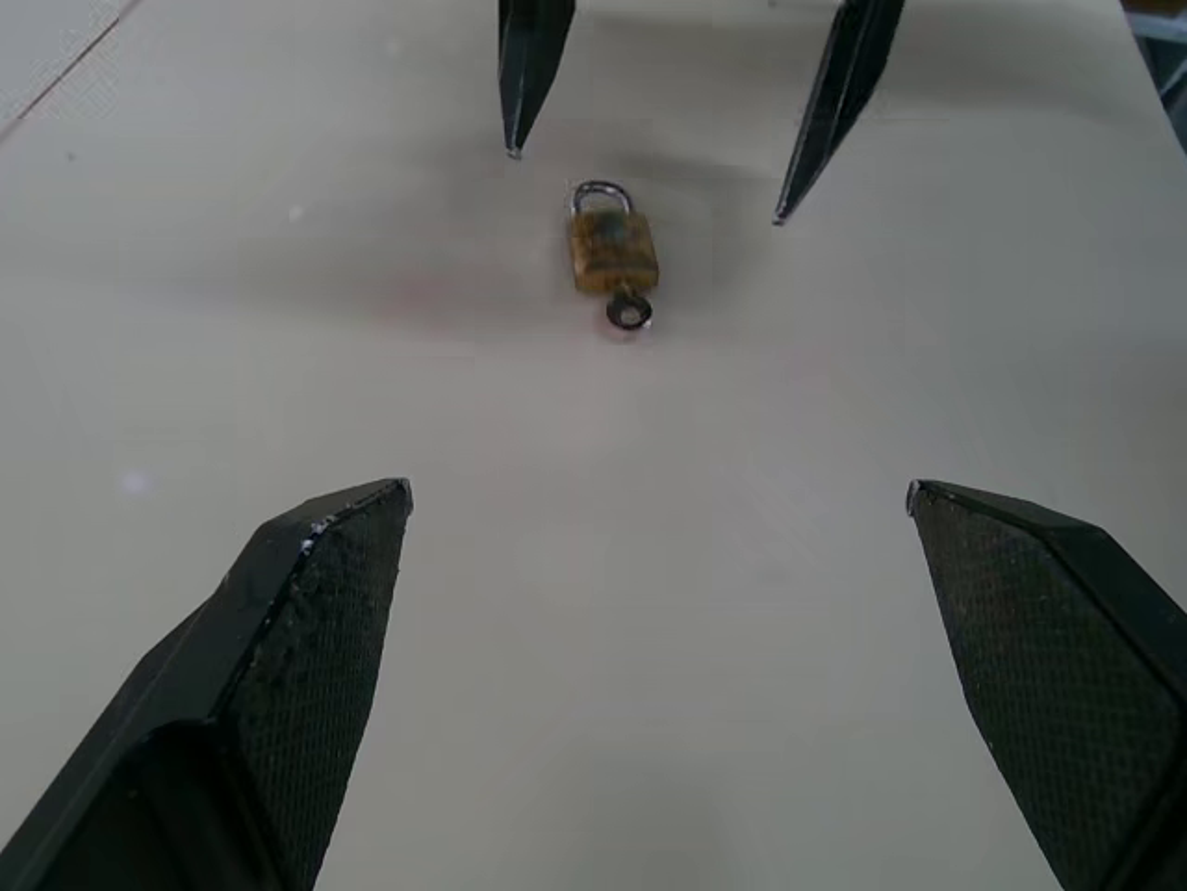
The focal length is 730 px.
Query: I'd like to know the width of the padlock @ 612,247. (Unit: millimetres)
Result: Around 21mm across.
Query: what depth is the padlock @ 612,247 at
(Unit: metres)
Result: It's about 0.196m away.
